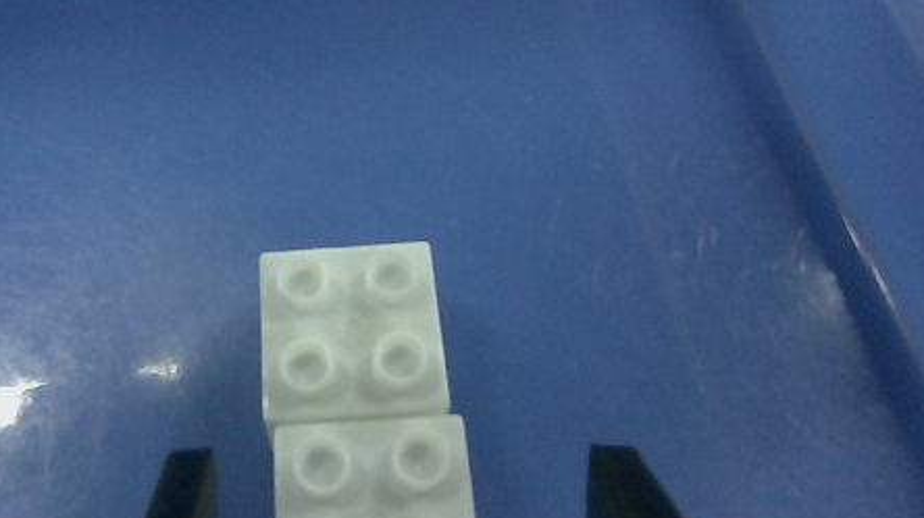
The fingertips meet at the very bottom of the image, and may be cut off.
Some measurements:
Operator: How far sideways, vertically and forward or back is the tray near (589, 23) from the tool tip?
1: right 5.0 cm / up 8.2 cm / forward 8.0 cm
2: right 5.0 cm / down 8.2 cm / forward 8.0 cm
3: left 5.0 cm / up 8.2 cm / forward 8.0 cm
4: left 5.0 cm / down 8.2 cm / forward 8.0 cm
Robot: 1
